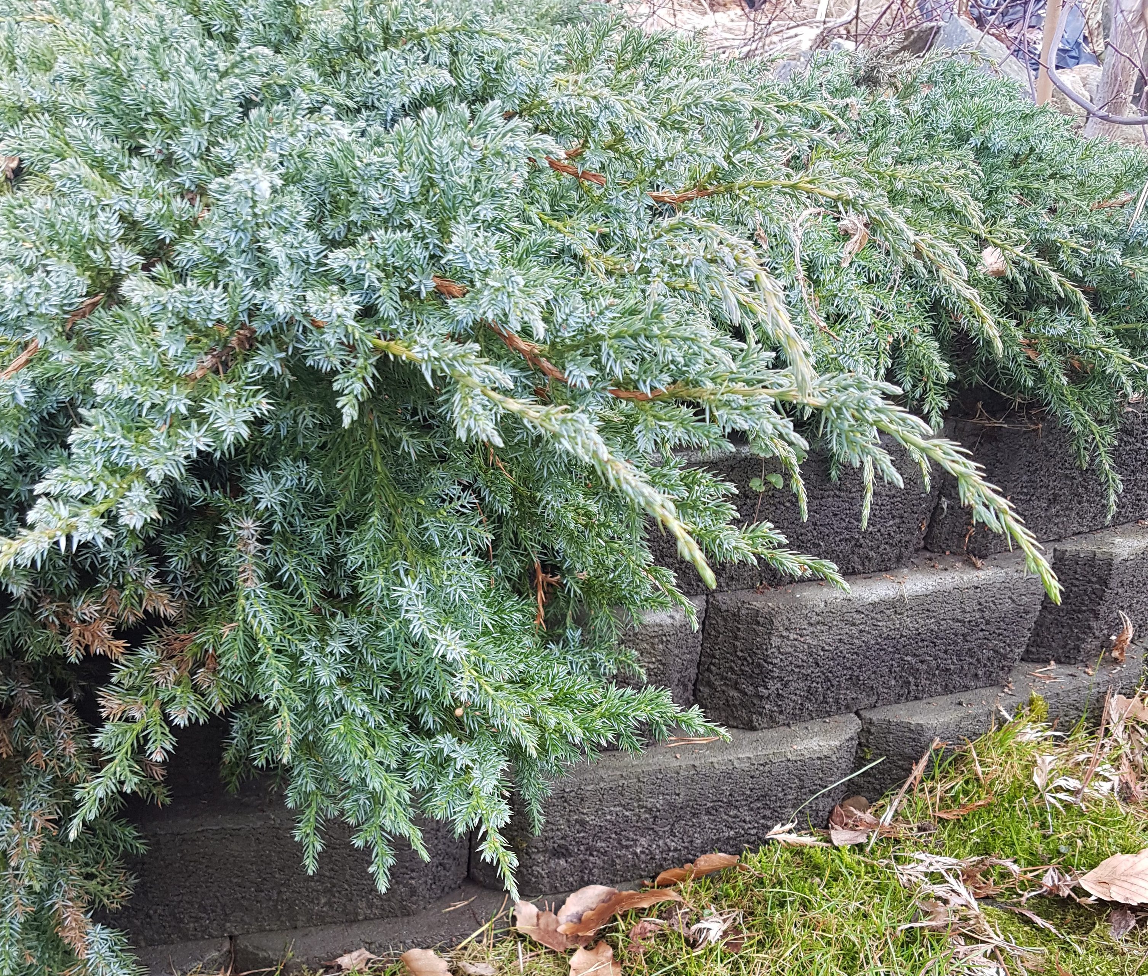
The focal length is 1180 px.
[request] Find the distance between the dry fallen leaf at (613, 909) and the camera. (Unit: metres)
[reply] 0.802 metres
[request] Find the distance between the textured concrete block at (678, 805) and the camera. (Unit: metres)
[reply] 0.827 metres
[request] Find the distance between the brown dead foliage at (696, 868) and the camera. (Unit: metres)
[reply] 0.835 metres
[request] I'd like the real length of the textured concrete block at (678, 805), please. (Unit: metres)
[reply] 0.282 metres
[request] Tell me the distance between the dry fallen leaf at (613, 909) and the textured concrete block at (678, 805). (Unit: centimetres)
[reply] 8.3 centimetres
